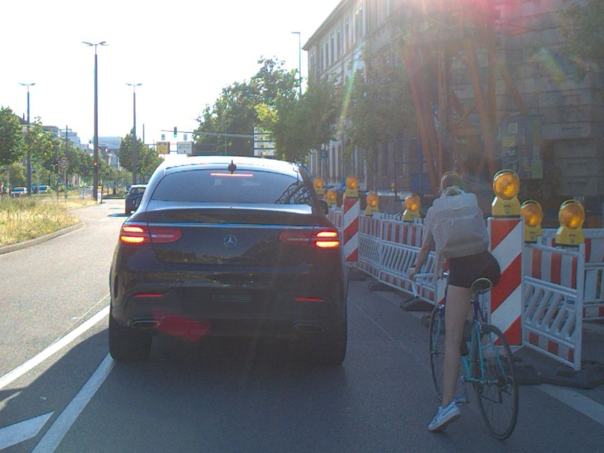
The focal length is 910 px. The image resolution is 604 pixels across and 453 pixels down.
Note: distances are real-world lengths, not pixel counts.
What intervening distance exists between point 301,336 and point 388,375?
2.76 ft

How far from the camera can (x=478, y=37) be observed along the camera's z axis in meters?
15.0

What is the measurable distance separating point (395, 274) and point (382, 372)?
537cm

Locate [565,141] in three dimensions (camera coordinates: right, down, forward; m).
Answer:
(4.76, -1.48, 16.77)

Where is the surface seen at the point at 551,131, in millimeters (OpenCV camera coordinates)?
(4499, -1640, 16704)

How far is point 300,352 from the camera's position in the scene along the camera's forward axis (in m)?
8.03

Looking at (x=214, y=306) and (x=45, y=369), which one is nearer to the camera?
(x=214, y=306)

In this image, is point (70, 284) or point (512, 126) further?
point (512, 126)

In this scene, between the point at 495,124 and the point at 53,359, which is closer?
the point at 53,359

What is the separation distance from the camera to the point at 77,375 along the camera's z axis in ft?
24.0

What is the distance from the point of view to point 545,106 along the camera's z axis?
1676 cm

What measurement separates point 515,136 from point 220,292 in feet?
30.7

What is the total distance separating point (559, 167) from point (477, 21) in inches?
130

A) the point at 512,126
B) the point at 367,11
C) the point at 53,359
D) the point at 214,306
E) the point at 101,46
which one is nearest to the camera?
the point at 214,306

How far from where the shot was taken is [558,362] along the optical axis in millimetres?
8156

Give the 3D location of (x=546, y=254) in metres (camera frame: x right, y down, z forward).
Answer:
(2.11, 0.23, 8.07)

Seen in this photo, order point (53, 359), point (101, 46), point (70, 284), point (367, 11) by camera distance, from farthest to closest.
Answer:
point (101, 46) > point (367, 11) > point (70, 284) > point (53, 359)

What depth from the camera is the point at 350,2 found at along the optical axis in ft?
180

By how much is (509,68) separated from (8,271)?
31.9ft

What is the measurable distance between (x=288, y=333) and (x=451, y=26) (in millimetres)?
8476

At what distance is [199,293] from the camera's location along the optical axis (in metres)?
6.83

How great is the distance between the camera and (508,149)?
601 inches

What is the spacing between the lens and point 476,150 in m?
16.0
